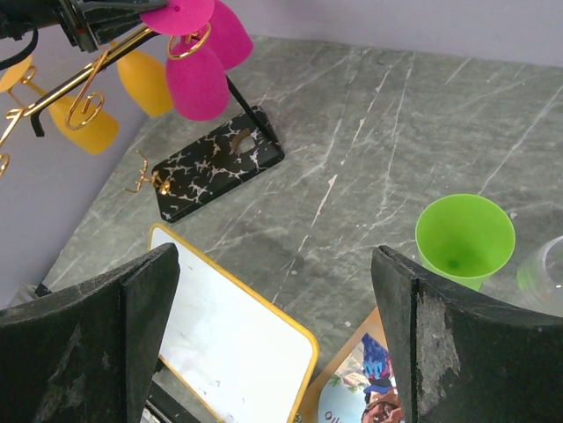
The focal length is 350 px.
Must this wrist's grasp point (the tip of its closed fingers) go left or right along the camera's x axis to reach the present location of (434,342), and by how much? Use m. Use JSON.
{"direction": "right", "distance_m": 0.041}

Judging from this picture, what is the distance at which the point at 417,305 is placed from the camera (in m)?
0.101

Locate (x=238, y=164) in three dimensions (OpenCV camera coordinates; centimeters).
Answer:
(-9.0, -8.2, 63.6)

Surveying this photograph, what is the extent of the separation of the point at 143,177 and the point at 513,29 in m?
0.683

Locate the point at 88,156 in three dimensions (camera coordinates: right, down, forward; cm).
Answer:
(-44.5, -11.7, 76.5)

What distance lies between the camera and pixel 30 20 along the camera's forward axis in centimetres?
30.8

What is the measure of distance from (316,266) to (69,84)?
42.5 cm

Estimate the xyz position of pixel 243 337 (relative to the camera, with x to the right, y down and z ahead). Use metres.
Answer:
(-0.054, 0.155, 0.416)

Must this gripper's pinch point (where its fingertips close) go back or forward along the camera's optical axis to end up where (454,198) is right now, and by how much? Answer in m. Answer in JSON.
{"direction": "forward", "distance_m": 0.187}

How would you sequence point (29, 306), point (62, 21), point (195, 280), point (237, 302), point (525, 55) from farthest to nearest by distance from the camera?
point (525, 55) > point (195, 280) > point (237, 302) > point (62, 21) > point (29, 306)

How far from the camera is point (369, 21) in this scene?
0.611 m

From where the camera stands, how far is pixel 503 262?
301mm

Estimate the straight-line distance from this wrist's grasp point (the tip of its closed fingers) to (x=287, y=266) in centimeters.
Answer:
40.3

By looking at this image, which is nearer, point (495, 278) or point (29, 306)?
point (29, 306)

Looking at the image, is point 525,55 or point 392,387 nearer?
point 392,387

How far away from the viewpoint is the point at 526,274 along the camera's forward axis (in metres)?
0.307

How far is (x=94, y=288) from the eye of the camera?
89 millimetres

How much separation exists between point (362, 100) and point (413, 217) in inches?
9.42

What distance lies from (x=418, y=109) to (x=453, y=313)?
55.6 centimetres

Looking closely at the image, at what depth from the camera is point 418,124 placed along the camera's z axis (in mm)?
562

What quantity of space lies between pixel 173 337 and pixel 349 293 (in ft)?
0.864

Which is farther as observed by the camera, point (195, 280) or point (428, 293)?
point (195, 280)

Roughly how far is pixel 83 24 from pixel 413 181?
455 mm

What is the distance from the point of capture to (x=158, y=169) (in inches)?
27.82

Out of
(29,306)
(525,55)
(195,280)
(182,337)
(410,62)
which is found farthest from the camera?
(410,62)

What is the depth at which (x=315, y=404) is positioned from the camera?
1.465 ft

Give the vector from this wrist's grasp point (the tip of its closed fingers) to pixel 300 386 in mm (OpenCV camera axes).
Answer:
(17, 176, 224)
